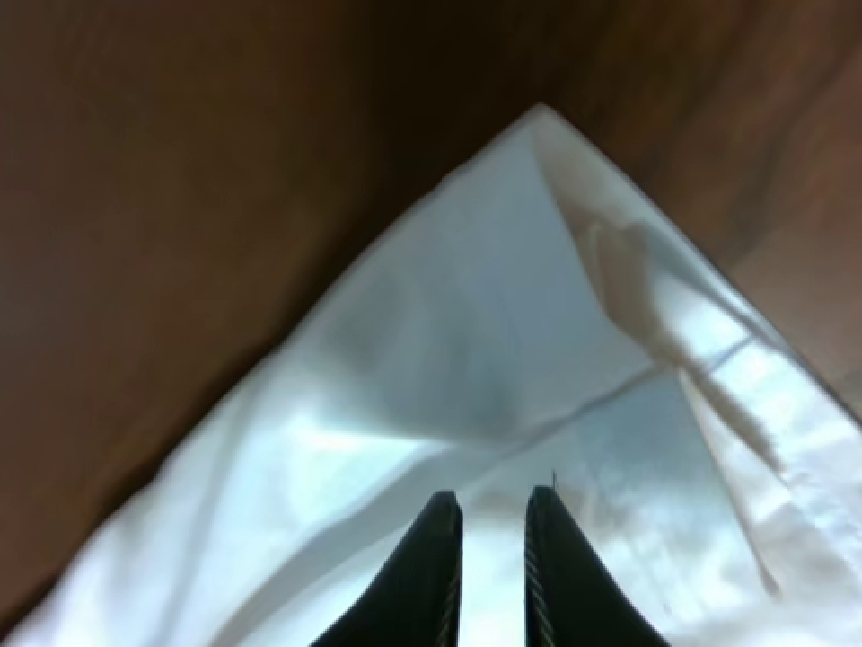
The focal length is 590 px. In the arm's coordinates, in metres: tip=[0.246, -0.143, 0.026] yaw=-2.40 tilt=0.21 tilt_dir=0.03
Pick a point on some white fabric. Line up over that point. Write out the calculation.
White fabric: pixel (532, 349)
Spot straight below the gripper: (523, 423)
Gap right in the picture ~ 0.002 m
Gap up in the picture ~ 0.018 m
Picture right, in the arm's axes = (cos(yaw), sin(yaw)) = (cos(-2.40), sin(-2.40)) = (-0.737, -0.675)
Picture up, in the arm's axes = (-sin(yaw), cos(yaw)) = (0.675, -0.737)
Move = gap right * picture right + gap up * picture up = 0.002 * (-0.737, -0.675) + 0.018 * (0.675, -0.737) = (0.011, -0.015) m
Target = tip + move = (0.246, -0.143) + (0.011, -0.015) = (0.257, -0.158) m
Length of the move = sqrt(0.011**2 + (-0.015)**2) = 0.019 m
Already lined up (within 0.02 m)? 0.019 < 0.02, so yes
